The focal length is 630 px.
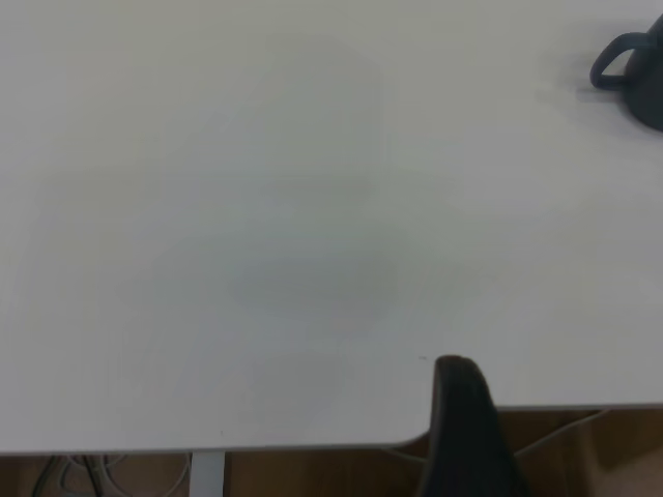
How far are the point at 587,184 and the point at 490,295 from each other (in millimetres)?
137

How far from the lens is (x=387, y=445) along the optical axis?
1.484ft

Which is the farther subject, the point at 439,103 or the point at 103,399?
the point at 439,103

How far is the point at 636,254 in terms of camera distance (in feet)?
1.689

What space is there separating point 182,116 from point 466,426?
51.1 centimetres

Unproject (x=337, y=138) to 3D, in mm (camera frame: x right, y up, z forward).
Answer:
(-1, 103, 554)

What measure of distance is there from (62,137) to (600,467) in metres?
1.061

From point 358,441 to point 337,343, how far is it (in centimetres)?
7.3

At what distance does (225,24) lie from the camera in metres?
0.604

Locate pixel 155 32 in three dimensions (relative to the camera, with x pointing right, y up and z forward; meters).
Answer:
(-0.170, 0.209, 0.597)

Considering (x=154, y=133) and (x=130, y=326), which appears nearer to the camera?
(x=130, y=326)

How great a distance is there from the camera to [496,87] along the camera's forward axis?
1.905ft

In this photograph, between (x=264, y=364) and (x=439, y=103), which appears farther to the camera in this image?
(x=439, y=103)

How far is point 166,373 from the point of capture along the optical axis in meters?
0.466

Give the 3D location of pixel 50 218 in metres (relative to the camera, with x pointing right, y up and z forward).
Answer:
(-0.232, 0.030, 0.515)

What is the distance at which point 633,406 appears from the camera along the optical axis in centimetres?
46.8

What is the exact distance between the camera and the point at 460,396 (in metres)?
0.105

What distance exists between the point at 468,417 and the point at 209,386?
0.389 meters

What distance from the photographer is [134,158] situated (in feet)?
1.772

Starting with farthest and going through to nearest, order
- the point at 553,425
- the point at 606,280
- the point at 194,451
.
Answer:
1. the point at 553,425
2. the point at 606,280
3. the point at 194,451

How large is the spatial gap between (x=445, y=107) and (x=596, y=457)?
2.851 ft

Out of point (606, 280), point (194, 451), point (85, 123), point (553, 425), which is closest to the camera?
point (194, 451)

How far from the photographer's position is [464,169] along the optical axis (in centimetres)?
54.4
